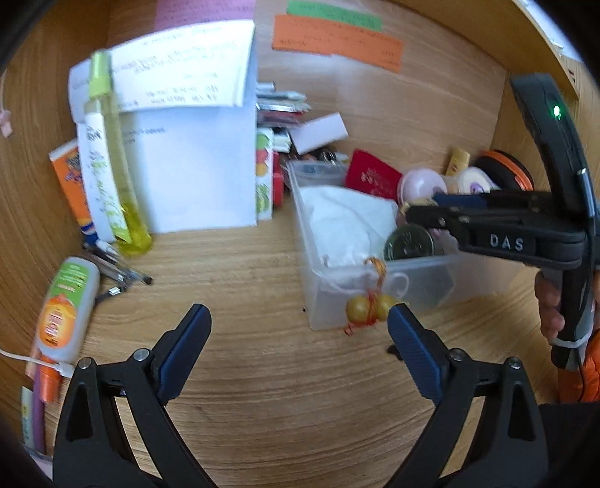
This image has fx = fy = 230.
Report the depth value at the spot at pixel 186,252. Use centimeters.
22.4 centimeters
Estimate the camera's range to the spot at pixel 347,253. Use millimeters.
181 millimeters
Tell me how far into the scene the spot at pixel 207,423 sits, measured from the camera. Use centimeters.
10.5 centimeters
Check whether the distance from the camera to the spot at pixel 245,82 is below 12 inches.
yes
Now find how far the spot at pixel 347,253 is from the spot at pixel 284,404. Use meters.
0.122 meters
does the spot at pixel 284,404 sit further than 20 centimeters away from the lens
no
